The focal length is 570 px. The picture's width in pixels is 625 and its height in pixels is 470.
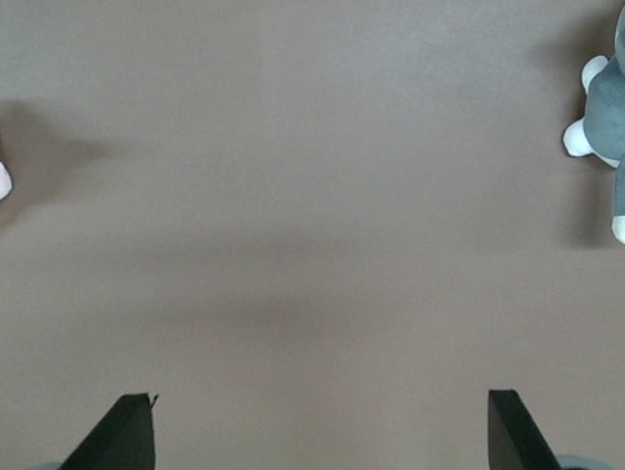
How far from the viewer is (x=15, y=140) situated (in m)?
0.665

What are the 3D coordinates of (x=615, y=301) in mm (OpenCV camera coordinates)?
(355, 79, 644)

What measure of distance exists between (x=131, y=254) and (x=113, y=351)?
0.396 ft

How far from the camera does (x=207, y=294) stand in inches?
26.85

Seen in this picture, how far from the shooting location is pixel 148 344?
69.9 cm

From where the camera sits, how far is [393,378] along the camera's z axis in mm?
684

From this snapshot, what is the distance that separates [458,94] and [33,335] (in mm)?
572

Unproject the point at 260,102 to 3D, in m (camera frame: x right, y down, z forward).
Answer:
(-0.058, -0.149, 0.634)

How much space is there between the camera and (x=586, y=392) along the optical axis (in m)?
0.668

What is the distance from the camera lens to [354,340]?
0.678m

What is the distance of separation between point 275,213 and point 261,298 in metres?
0.102

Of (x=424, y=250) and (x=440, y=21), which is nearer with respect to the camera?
(x=440, y=21)

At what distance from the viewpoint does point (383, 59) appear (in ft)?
2.013

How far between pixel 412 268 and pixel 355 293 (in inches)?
2.86

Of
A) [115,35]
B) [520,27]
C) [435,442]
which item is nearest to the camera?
[520,27]

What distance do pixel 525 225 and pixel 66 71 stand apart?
0.548 meters

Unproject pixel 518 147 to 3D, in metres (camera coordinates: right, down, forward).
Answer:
(0.233, -0.098, 0.619)

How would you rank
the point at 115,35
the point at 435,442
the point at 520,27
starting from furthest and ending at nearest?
the point at 435,442 > the point at 115,35 > the point at 520,27

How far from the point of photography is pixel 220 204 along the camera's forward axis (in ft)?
2.165

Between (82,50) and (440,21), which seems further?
(82,50)

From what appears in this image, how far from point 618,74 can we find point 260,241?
0.420 m

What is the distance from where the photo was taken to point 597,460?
2.241ft

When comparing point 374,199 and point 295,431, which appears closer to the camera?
point 374,199
